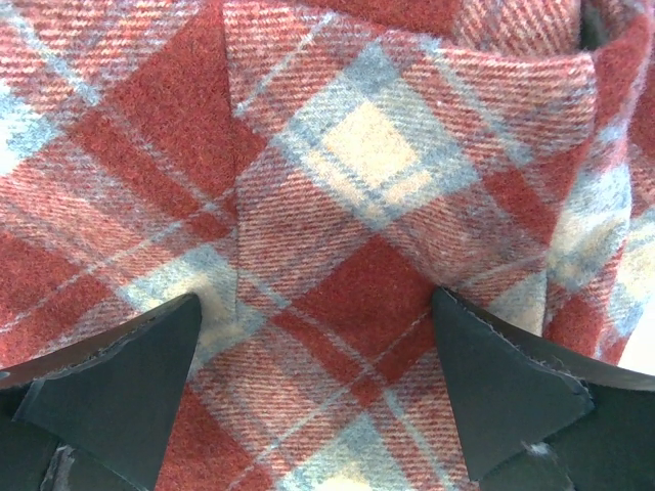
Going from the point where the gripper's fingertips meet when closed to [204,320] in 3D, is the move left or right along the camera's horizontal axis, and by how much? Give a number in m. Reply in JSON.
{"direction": "left", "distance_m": 0.041}

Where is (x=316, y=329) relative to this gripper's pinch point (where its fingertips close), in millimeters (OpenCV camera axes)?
(0, 11, 2)

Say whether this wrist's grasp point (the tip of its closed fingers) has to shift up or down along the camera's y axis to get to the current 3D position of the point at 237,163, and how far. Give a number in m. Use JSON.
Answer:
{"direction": "up", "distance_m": 0.046}

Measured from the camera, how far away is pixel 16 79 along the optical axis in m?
0.116

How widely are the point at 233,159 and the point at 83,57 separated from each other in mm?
51

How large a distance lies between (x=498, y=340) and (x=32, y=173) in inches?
5.68

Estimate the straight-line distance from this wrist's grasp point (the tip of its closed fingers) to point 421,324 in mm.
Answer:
41

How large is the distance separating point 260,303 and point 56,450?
0.080 m

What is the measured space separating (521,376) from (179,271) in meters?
0.113

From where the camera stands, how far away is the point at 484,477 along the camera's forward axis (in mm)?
102

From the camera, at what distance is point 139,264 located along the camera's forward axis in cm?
14.4

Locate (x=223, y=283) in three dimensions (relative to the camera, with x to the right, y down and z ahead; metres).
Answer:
(-0.038, 0.013, 0.144)

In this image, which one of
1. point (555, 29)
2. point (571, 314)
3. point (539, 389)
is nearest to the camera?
point (539, 389)

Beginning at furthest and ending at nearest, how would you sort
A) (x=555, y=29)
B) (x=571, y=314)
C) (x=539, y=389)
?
(x=571, y=314)
(x=555, y=29)
(x=539, y=389)

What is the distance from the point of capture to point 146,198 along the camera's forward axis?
130 mm

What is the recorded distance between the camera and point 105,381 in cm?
8.7

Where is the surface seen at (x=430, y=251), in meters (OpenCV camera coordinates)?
(0.034, 0.001, 0.137)

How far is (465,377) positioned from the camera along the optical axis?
115 millimetres

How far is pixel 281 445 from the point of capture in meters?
0.159

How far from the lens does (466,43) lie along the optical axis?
4.43 inches

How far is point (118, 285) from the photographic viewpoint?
147mm

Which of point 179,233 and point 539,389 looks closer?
point 539,389

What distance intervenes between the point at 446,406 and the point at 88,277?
14.2 cm

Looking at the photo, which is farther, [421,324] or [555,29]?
[421,324]

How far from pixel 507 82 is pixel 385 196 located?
4.7 cm

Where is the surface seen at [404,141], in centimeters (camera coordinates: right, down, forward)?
(2.3, -3.2, 12.2)
